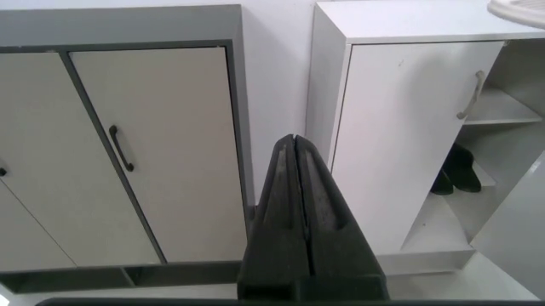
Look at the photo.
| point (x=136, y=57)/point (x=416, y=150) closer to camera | point (x=136, y=57) |
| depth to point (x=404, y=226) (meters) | 0.722 |
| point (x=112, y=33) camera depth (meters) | 0.440 |
